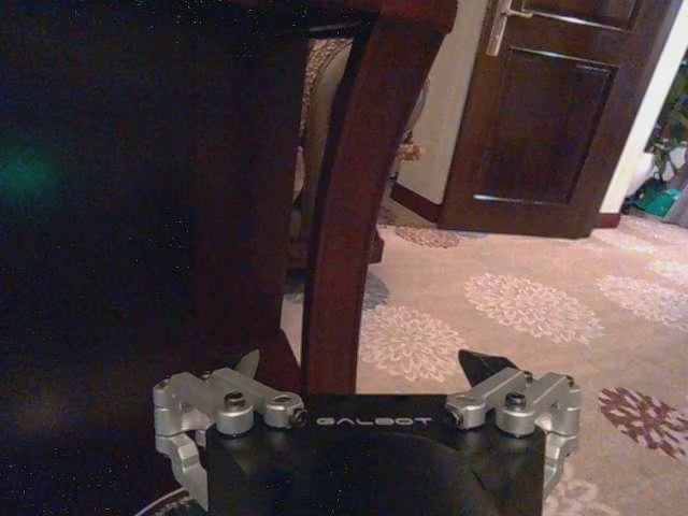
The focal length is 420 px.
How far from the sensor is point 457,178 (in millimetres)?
1807
